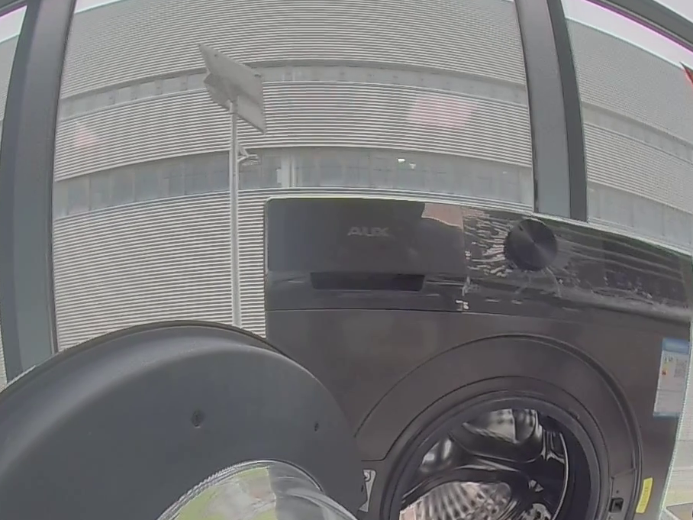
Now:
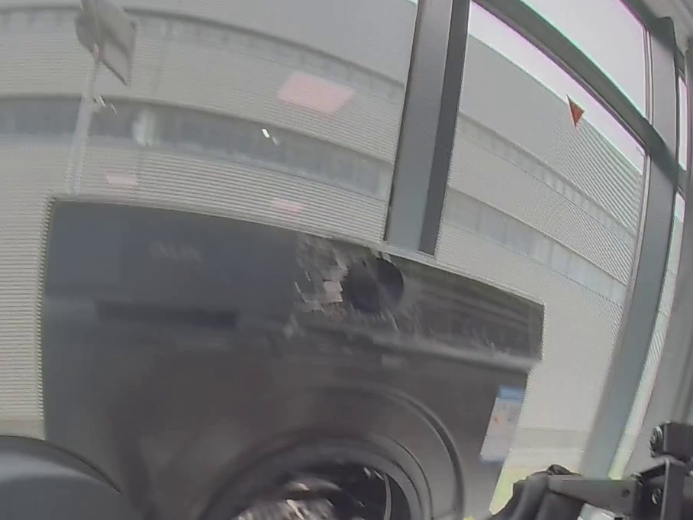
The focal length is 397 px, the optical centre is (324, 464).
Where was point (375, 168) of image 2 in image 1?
[515, 176]
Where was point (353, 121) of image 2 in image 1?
[485, 132]
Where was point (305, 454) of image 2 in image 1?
[488, 405]
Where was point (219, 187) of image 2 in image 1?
hidden
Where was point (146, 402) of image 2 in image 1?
[352, 354]
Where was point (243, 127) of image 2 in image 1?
[389, 152]
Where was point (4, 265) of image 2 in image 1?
[201, 292]
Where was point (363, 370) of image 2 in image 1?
[533, 323]
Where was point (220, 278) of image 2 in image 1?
[406, 251]
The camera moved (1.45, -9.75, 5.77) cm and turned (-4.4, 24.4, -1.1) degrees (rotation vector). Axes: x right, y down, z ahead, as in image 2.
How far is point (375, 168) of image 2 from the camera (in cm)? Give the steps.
Match in image 1: (515, 176)
Lens distortion: too large to triangulate
Estimated depth: about 92.5 cm
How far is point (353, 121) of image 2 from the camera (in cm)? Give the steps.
Match in image 1: (485, 132)
Lens distortion: too large to triangulate
Estimated depth: about 85.2 cm
